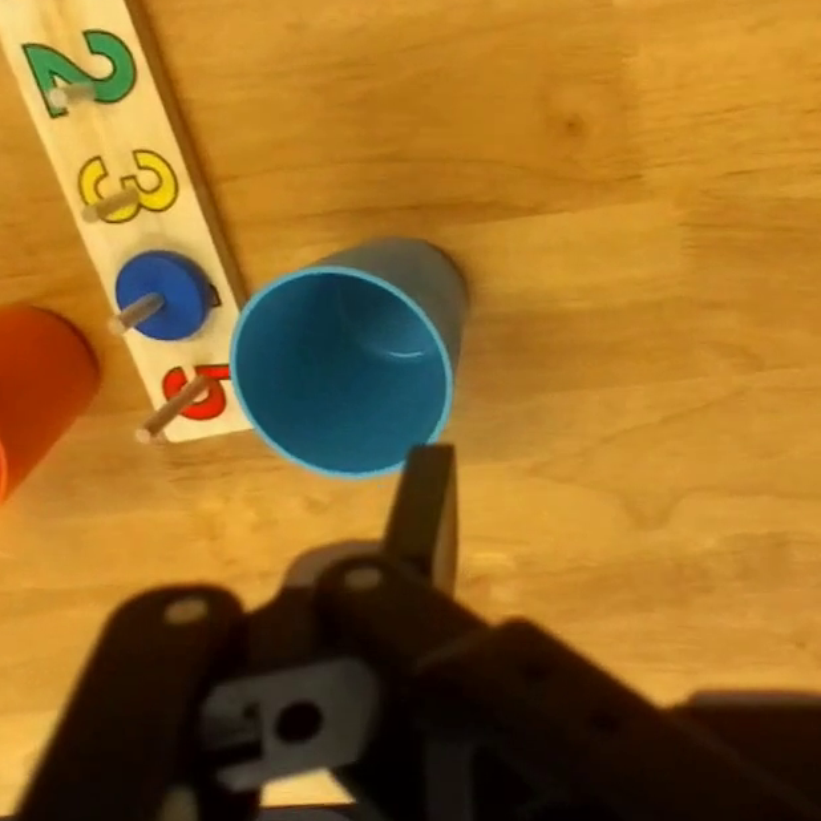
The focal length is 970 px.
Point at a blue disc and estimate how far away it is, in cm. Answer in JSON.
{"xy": [160, 273], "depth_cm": 39.1}
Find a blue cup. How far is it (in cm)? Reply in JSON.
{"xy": [343, 356], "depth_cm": 40.3}
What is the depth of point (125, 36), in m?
0.366
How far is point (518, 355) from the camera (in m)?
0.413
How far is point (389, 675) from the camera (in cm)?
9.9
